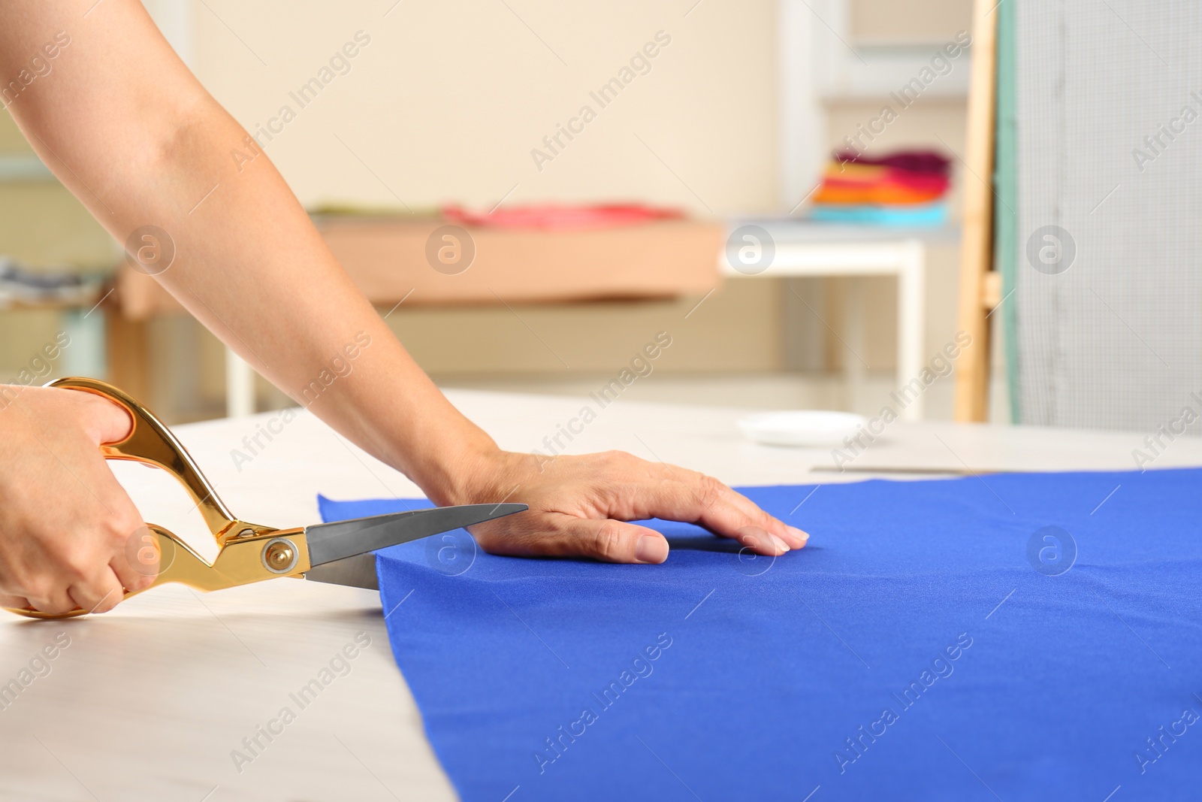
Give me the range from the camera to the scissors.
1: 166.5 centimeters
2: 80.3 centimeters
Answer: 2: 80.3 centimeters
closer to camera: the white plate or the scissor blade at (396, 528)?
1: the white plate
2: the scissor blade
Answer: 2: the scissor blade
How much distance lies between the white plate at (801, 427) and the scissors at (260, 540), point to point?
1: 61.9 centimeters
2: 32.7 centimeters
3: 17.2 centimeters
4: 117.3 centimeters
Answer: 1: 61.9 centimeters
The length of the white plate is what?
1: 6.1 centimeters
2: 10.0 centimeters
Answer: 2: 10.0 centimeters
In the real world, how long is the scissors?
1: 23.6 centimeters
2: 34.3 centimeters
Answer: 1: 23.6 centimeters
